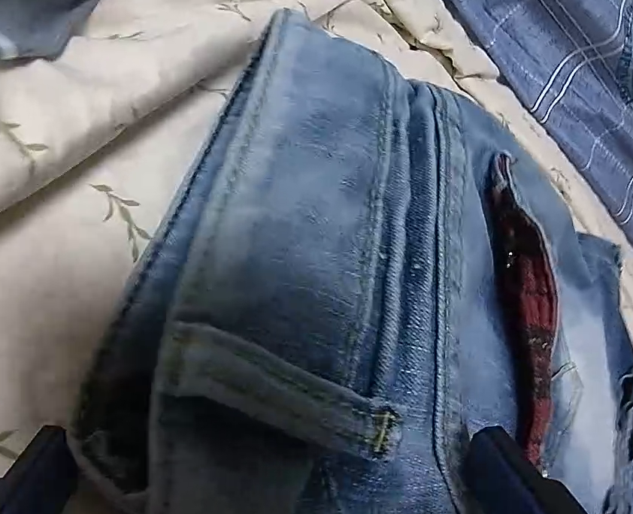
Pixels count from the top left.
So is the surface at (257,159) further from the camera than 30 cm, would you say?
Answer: Nope.
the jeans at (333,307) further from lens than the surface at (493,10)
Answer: Nope.
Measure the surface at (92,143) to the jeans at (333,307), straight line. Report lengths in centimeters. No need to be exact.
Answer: 8 cm.
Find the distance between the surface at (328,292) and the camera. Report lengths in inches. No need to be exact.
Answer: 4 in.
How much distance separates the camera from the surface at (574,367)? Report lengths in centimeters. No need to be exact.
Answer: 21 cm.
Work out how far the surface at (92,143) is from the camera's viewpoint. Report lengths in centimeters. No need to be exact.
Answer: 12 cm.
